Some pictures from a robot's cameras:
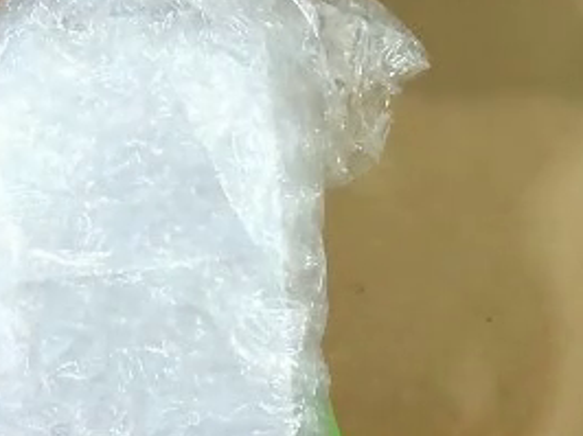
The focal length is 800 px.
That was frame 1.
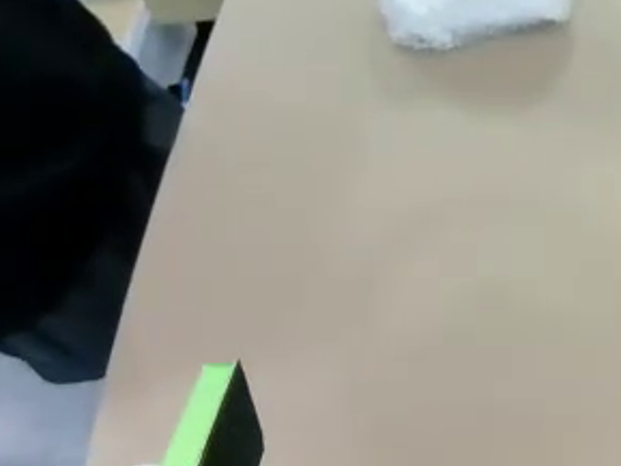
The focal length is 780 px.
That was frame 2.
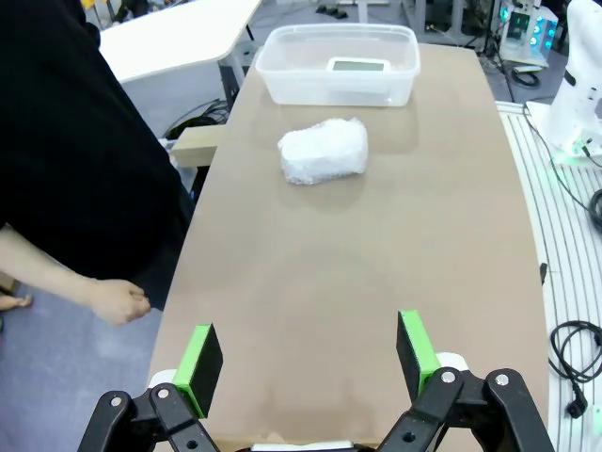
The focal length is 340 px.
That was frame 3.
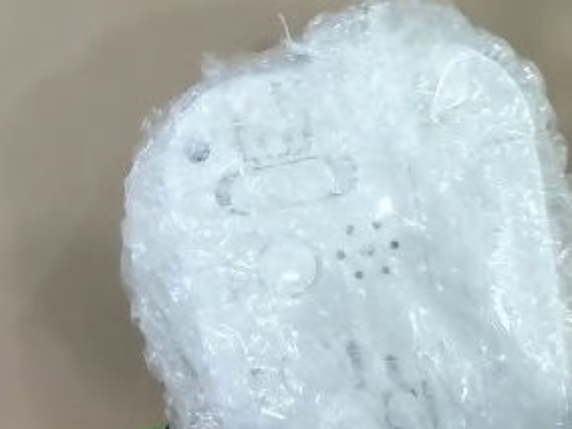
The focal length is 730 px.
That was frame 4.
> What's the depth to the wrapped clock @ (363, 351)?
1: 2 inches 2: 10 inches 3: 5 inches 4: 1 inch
3
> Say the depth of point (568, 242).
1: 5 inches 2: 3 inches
1
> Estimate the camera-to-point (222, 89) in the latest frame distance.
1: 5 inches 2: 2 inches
1
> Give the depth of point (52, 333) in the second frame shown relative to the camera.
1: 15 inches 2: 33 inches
2
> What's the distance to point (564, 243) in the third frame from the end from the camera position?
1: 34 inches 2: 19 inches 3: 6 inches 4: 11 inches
2
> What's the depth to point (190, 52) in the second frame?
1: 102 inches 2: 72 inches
2
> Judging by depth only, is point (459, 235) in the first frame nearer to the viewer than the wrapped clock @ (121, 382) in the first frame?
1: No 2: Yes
1
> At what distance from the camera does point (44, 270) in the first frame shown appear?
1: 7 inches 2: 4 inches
2
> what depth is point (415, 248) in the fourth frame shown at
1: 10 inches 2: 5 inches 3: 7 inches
2
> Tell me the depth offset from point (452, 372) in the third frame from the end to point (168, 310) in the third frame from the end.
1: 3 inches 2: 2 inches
1
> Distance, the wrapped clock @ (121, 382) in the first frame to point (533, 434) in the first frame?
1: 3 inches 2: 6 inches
2
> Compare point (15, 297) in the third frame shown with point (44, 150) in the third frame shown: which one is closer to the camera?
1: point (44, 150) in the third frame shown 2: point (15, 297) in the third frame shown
1
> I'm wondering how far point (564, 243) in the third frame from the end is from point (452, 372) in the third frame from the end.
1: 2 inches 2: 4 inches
2
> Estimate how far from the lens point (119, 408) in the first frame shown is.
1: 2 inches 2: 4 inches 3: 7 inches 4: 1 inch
2
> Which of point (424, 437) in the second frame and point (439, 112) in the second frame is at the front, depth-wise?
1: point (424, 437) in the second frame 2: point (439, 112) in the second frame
1
